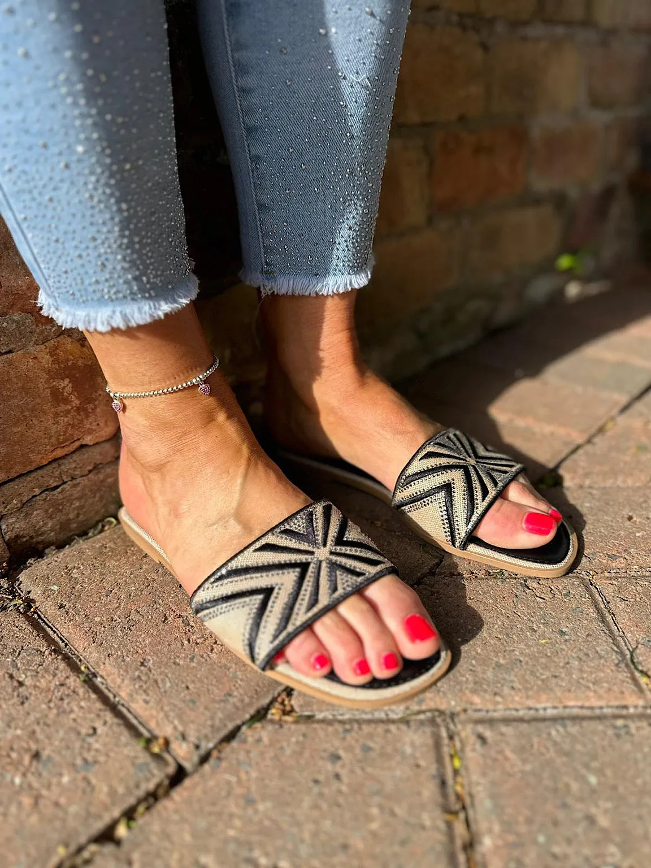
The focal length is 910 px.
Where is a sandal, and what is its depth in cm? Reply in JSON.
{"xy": [298, 599], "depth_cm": 52.0}
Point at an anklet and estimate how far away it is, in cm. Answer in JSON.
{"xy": [166, 390], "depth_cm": 55.3}
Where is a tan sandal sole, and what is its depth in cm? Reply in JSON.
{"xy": [276, 673], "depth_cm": 51.3}
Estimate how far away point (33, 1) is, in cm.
43.6
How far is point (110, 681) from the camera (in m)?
0.531
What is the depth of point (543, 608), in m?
0.571
